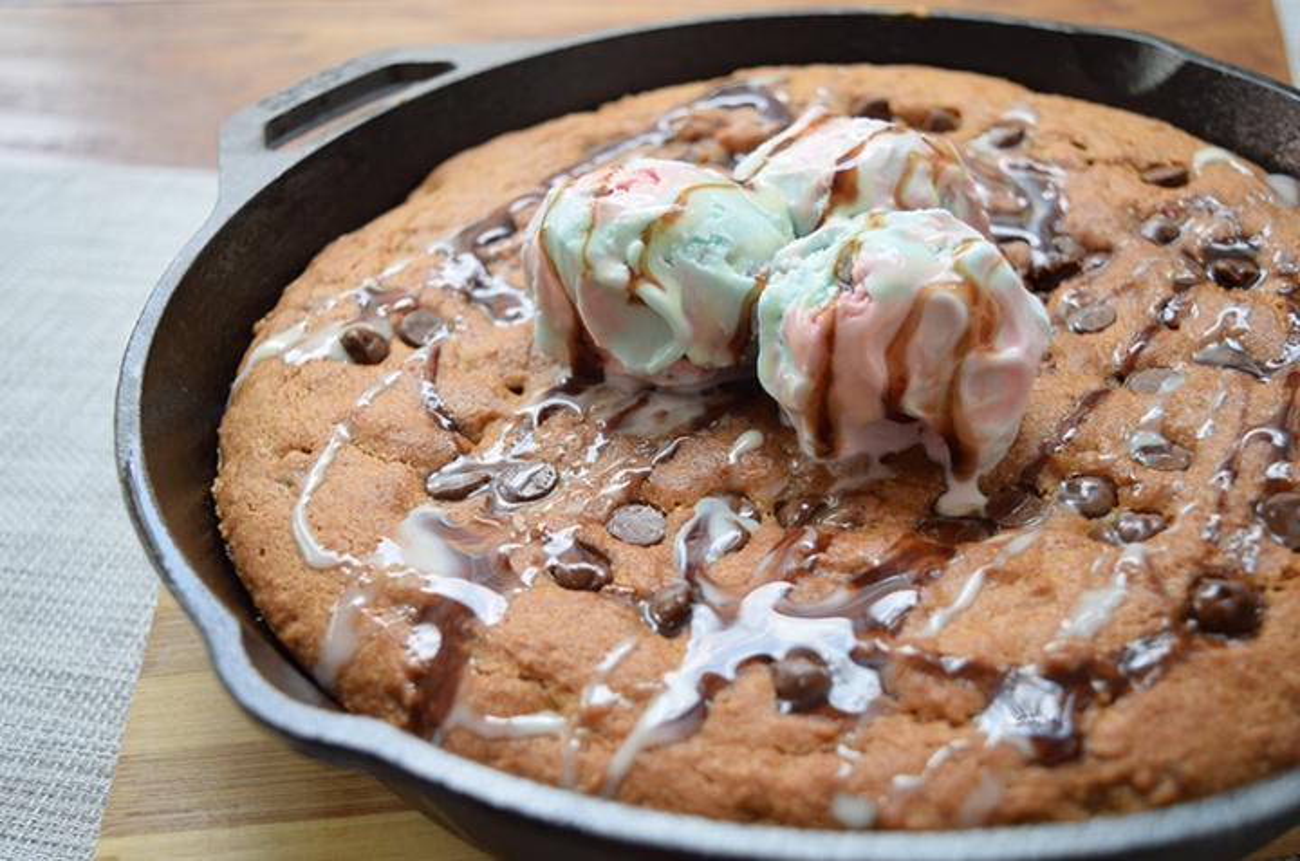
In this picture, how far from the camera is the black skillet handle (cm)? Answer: 42.7
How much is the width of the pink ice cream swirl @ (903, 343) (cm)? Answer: 4.9
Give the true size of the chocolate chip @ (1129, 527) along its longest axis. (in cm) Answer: 1.3
